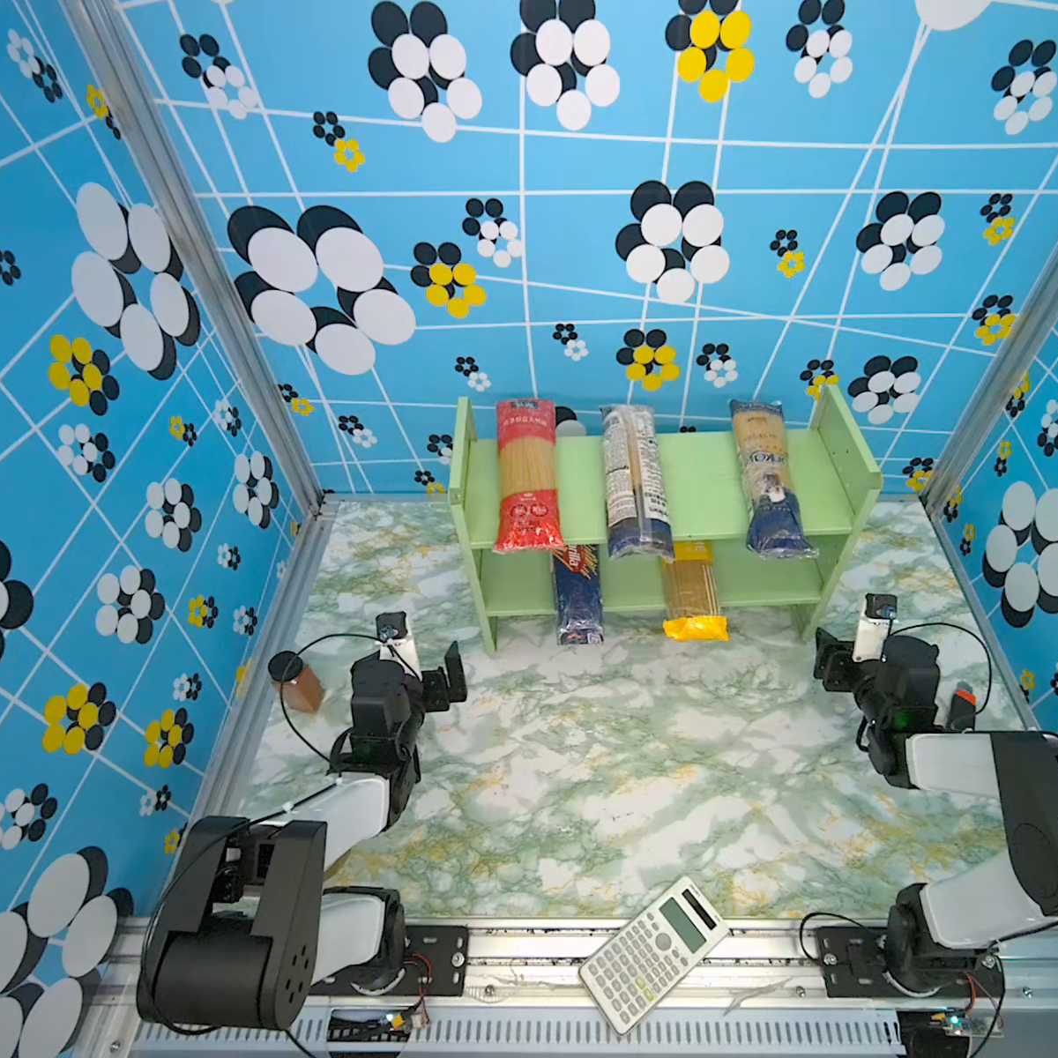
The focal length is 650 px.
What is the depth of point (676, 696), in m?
0.967
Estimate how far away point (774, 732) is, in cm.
93.0
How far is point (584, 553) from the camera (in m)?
0.932
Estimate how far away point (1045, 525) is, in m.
0.976
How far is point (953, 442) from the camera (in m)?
1.148
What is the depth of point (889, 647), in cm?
74.6
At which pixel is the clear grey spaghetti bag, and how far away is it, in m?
(637, 513), 0.786 m
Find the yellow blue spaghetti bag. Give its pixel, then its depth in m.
(776, 527), 0.762 m
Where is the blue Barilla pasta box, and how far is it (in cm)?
(578, 597), 87.5 cm
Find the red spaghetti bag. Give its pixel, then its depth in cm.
(528, 509), 77.9 cm
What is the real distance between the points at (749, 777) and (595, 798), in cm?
21.5
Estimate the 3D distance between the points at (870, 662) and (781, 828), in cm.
24.5
